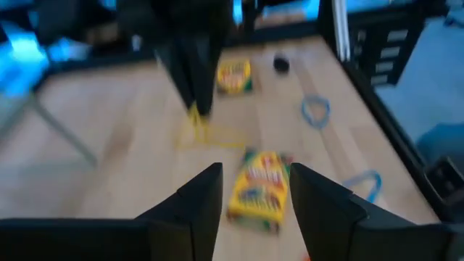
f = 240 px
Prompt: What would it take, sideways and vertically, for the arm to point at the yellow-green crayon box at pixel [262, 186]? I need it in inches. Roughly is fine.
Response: 1 inch to the right; 5 inches down.

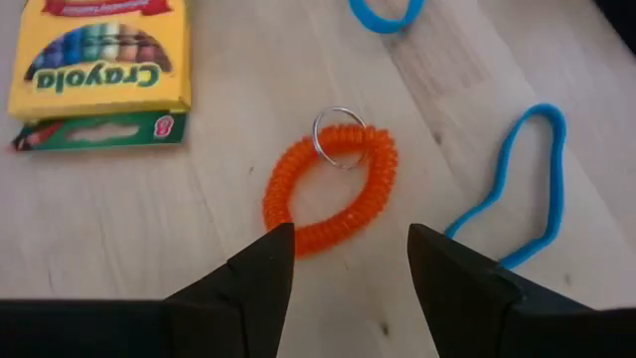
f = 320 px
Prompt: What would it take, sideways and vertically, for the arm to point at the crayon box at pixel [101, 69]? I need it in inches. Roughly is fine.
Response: 4 inches to the left; 2 inches up.

